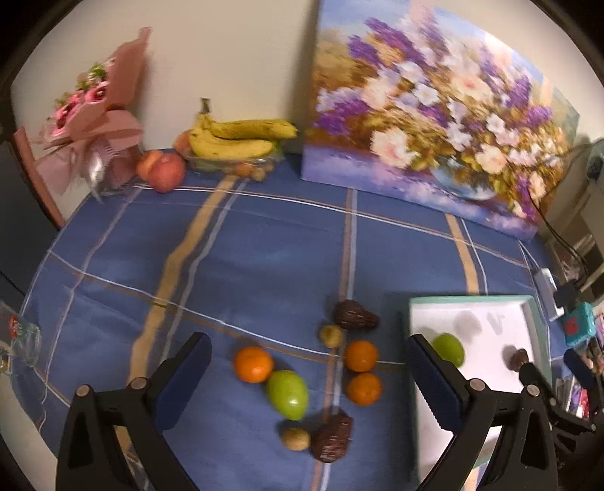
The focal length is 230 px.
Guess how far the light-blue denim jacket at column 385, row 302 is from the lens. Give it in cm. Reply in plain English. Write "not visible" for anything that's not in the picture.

not visible

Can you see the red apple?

yes

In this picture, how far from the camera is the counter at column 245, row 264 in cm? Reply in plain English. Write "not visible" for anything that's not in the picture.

It's roughly 28.7cm from the lens.

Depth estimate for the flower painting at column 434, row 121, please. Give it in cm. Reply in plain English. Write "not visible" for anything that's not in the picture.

Approximately 27.8cm.

